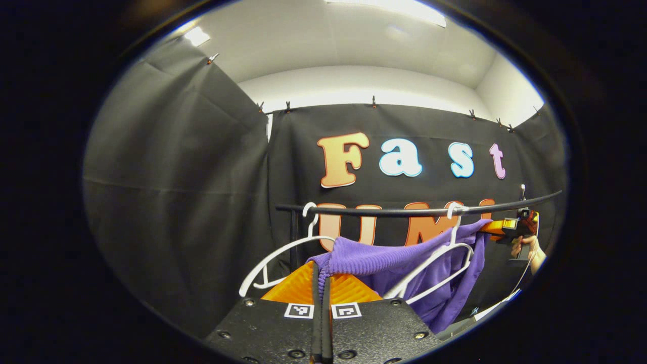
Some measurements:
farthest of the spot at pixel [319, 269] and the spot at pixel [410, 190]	The spot at pixel [410, 190].
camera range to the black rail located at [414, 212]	26.6 centimeters.
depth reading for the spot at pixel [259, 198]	79.0 centimeters.
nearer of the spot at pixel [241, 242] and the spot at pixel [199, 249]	The spot at pixel [199, 249].
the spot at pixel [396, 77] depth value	102.9 centimeters.
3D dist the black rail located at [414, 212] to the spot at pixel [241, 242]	65.2 centimeters.
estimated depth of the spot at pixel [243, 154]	72.4 centimeters.
